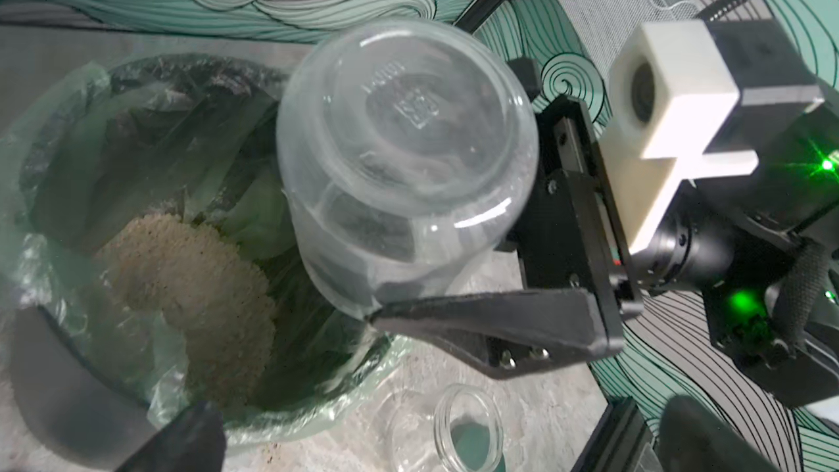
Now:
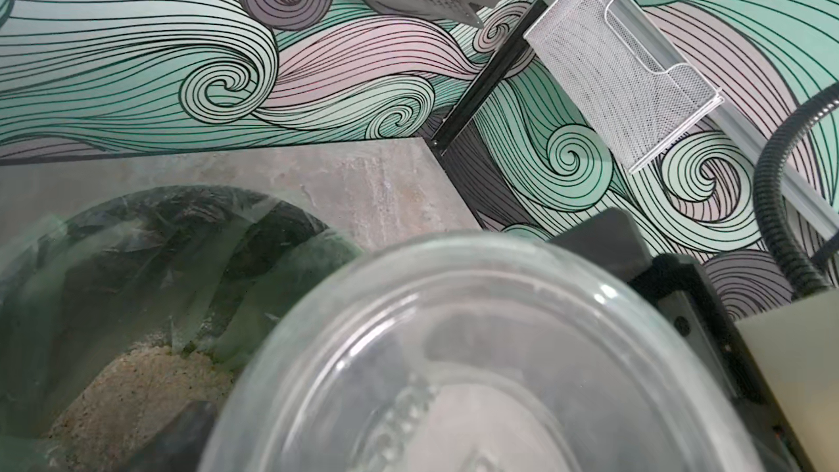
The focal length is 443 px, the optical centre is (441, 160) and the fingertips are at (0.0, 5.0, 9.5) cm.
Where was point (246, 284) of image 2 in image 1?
[259, 163]
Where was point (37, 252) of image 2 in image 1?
[85, 96]
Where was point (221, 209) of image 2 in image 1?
[247, 82]
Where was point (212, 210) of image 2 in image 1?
[238, 82]
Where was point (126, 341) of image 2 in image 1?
[144, 203]
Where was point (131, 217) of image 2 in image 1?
[165, 77]
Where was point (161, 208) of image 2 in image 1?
[193, 72]
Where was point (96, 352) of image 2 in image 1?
[124, 205]
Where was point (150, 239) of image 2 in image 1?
[181, 102]
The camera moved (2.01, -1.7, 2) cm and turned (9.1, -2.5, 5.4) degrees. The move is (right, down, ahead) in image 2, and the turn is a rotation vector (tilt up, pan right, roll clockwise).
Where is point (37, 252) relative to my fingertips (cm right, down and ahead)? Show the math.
Same point in image 1: (85, 96)
Lens distortion: small
Corrected for the turn = (85, 96) rotated by (-9.1, 2.5, -5.4) degrees = (116, 199)
Parallax in x = 116 - 37 = 79 px
Pixels from centre = 116 - 441 = -325 px
Depth = (focal length · move right - pixels from centre · move ahead) / parallax = (443 · 2.01 - (-325) · 2) / 79 = (890.43 - (-650)) / 79 = 1540.43 / 79 = 19.5 cm
Right of the camera ≈ -17.8 cm
Down from the camera ≈ 3.7 cm
From the fingertips = (right, down, depth) - fingertips = (-17.8, 3.7, 19.5) - (0.0, 5.0, 9.5) = (-17.8, -1.3, 10.0) cm
Is that point where the fingertips would close? no
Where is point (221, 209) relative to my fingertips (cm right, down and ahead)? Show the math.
Same point in image 1: (247, 82)
Lens distortion: small
Corrected for the turn = (247, 82) rotated by (-9.1, 2.5, -5.4) degrees = (269, 171)
Parallax in x = 269 - 221 = 48 px
Pixels from centre = 269 - 441 = -172 px
Depth = (focal length · move right - pixels from centre · move ahead) / parallax = (443 · 2.01 - (-172) · 2) / 48 = (890.43 - (-344)) / 48 = 1234.43 / 48 = 25.7 cm
Right of the camera ≈ -12.7 cm
Down from the camera ≈ 2.6 cm
From the fingertips = (right, down, depth) - fingertips = (-12.7, 2.6, 25.7) - (0.0, 5.0, 9.5) = (-12.7, -2.4, 16.2) cm
Is that point where the fingertips would close? no
